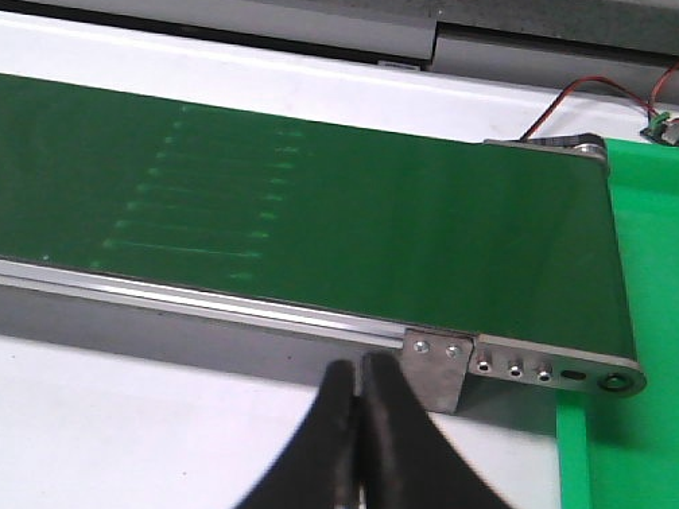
Find the real distance, not the image one, between point <288, 107> and point <144, 286>.
1) 65.2 centimeters 2) 39.3 centimeters 3) 108.2 centimeters 4) 23.7 centimeters
=> 4
Point <310, 373> is how far from point <439, 167>?
1) 30.3 centimeters 2) 14.2 centimeters
=> 2
Depth estimate for point <439, 167>, please.
1) 39.1 centimeters 2) 14.6 centimeters 3) 23.9 centimeters
=> 1
In terms of distance to the camera, which is greater: point <288, 107> or point <156, 326>?
1) point <288, 107> 2) point <156, 326>
=> 1
What distance separates point <144, 286> from the camera?
1) 16.6 centimeters 2) 34.1 centimeters 3) 8.1 centimeters
=> 2
What depth does the camera see point <217, 442> at?
1) 35.9 centimeters 2) 8.1 centimeters 3) 17.1 centimeters 4) 3.8 centimeters
=> 1
